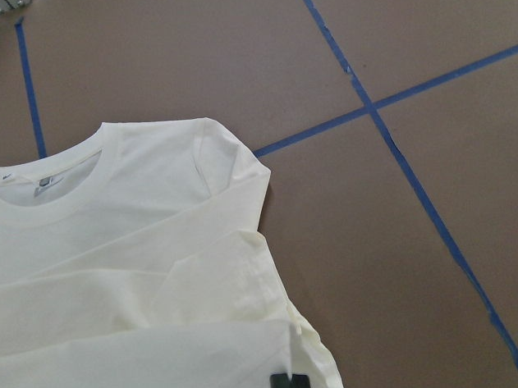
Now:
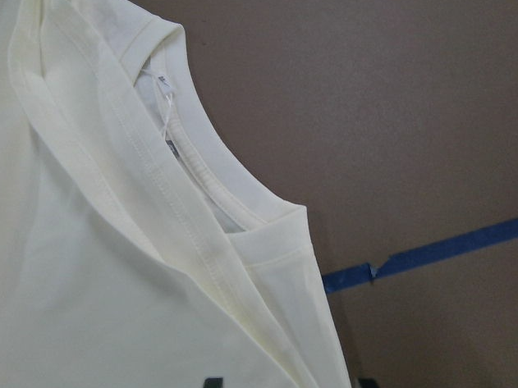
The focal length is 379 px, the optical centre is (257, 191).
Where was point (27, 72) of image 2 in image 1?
out of view
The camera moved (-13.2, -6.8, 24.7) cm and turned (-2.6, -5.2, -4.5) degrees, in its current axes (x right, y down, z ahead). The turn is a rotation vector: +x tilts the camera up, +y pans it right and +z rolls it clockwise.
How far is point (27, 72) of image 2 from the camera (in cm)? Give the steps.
In image 1: out of view, so can't triangulate
Depth by eye ≈ 29.1 cm
